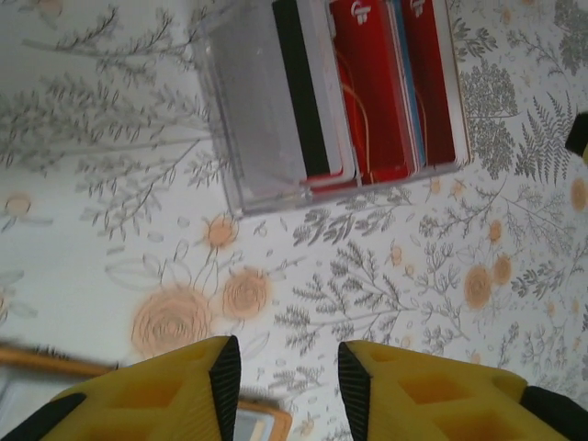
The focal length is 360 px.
What's the camera's distance to the rack at (253, 119)?
Answer:
18.8 cm
In this photo, does the spot at (102, 84) lie less than 25 cm from the point the shot was taken from?
Answer:
yes
Estimate the distance between the camera and the spot at (10, 269).
Answer:
14.9 cm
